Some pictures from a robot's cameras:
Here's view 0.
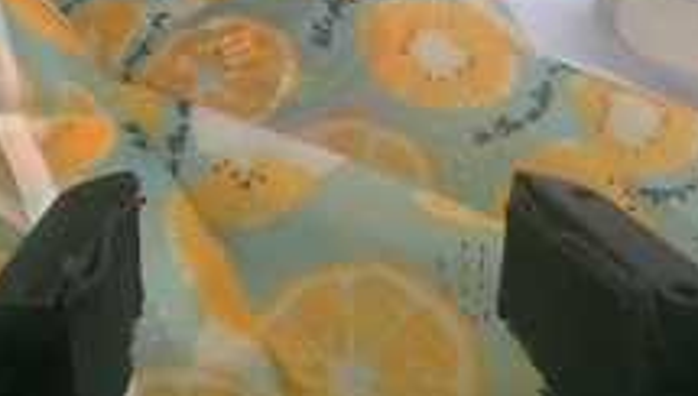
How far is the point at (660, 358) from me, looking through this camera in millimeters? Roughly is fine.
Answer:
75
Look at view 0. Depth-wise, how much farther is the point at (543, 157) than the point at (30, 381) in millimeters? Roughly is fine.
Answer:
132
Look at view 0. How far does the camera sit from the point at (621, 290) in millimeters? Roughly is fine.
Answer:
79
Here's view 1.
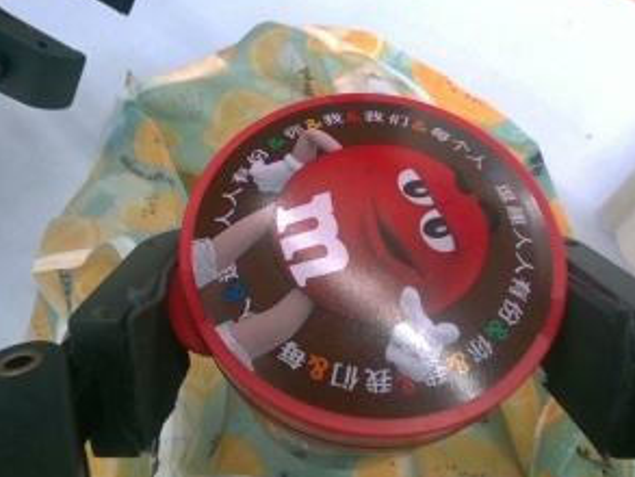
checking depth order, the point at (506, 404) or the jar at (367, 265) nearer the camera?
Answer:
jar at (367, 265)
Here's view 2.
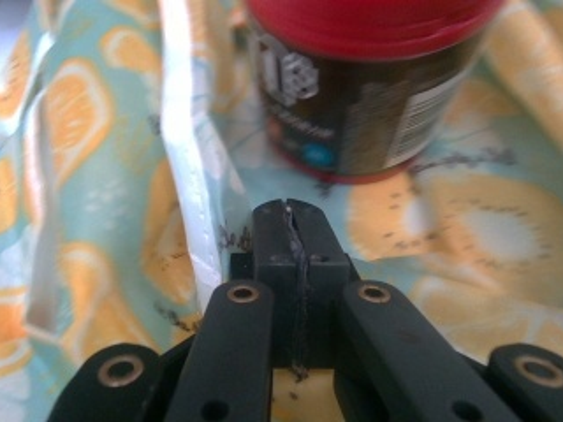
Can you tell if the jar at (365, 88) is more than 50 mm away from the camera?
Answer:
Yes.
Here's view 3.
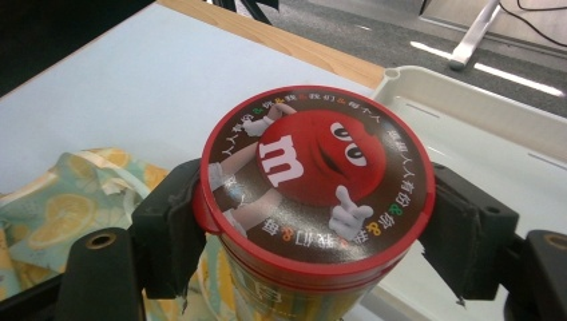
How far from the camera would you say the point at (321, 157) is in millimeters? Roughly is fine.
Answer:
78
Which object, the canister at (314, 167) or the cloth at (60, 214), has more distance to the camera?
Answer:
cloth
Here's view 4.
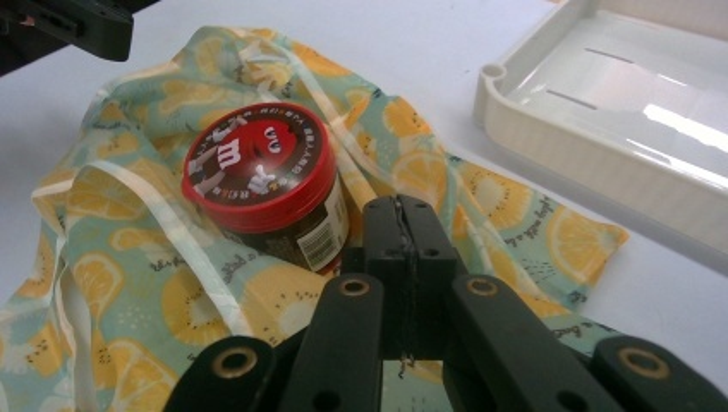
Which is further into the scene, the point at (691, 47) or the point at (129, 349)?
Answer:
point at (691, 47)
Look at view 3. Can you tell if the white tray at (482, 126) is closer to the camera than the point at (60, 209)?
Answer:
No.
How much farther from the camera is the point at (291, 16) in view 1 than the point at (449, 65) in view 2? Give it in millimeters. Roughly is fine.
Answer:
231
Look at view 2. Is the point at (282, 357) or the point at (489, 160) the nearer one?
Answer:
point at (282, 357)
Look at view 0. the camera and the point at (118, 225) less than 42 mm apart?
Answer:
No.
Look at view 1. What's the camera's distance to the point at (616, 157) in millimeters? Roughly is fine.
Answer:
259
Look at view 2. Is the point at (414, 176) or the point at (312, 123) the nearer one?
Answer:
point at (312, 123)
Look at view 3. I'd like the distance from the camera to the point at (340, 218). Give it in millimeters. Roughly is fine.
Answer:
68
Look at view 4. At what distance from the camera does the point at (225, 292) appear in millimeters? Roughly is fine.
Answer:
145
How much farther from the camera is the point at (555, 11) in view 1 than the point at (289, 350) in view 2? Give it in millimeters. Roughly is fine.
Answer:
242
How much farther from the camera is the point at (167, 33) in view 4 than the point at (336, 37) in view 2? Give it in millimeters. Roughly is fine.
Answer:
296
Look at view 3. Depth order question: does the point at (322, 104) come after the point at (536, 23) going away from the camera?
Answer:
No.
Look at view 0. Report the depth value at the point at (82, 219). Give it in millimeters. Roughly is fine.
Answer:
83
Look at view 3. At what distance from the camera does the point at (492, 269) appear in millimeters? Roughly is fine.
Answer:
69
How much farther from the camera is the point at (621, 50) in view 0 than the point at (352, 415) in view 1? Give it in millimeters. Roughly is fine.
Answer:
228
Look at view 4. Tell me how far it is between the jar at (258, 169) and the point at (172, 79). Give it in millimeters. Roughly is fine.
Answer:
134
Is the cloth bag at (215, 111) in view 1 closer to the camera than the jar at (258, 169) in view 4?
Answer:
No.
